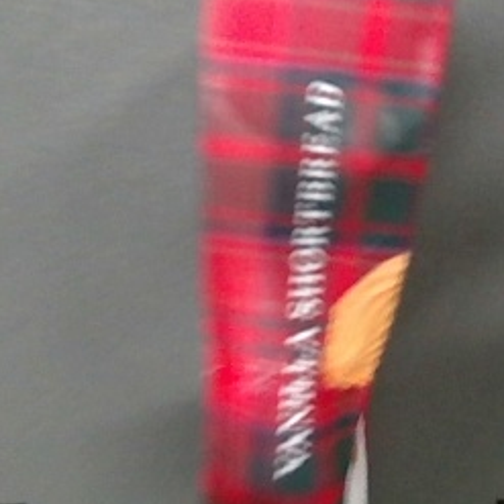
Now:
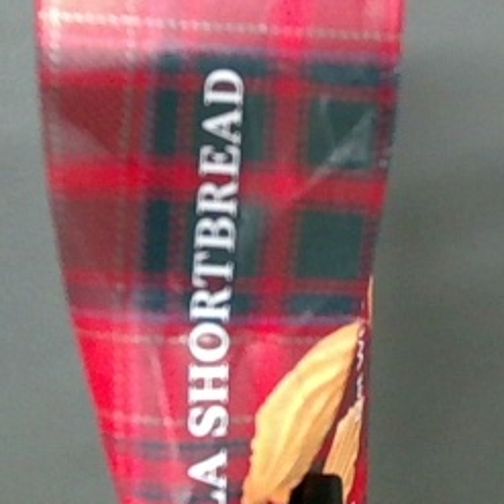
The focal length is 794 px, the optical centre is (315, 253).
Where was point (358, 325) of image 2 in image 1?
moved
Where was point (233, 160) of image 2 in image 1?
moved
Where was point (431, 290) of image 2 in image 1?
out of view
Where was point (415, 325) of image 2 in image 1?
out of view
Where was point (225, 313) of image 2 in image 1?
moved
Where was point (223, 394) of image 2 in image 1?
moved
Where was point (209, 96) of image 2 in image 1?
moved
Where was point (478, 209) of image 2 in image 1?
out of view
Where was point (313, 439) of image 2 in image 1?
moved
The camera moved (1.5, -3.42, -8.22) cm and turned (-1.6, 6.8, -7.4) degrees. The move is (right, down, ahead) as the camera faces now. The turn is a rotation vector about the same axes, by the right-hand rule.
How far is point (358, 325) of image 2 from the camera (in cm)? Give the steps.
In image 1: it moved, so can't triangulate
Estimated depth ≈ 9.0 cm
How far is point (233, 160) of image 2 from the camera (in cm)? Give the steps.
In image 1: it moved, so can't triangulate
Estimated depth ≈ 8.1 cm
